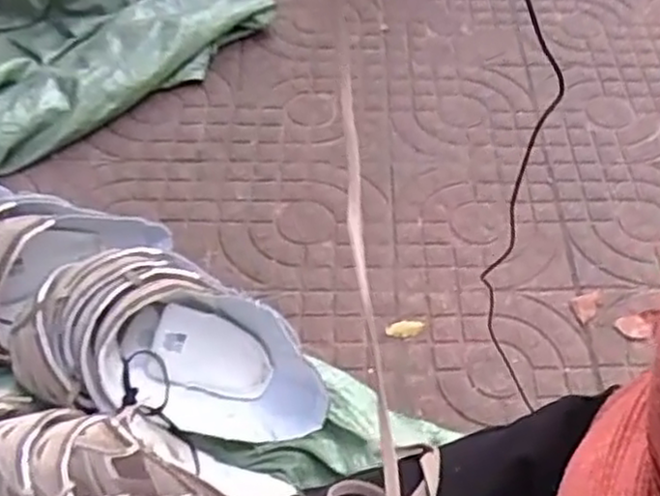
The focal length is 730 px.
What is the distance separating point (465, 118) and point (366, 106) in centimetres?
16.4

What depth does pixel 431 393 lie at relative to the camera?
34.72 inches

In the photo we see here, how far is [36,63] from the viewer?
1.18 m

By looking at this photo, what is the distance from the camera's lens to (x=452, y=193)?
1.10 metres

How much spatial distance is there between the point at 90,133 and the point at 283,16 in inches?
16.25

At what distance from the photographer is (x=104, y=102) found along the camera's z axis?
1137 mm

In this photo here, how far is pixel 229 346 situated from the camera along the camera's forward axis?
2.673 ft

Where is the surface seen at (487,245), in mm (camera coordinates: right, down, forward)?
(229, -2, 1034)

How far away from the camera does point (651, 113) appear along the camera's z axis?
1.20m

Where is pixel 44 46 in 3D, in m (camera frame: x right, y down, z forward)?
(-0.440, -0.311, 1.254)

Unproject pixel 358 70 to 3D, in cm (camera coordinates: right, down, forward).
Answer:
(5.8, -30.0, 129.1)

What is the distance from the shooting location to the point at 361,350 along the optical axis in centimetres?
92.0

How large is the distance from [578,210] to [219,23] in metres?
0.66

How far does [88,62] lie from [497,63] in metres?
0.67

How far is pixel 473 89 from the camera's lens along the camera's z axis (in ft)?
4.14

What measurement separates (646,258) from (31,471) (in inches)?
31.81

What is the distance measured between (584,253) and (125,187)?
2.167 ft

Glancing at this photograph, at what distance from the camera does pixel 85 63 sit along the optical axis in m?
1.17
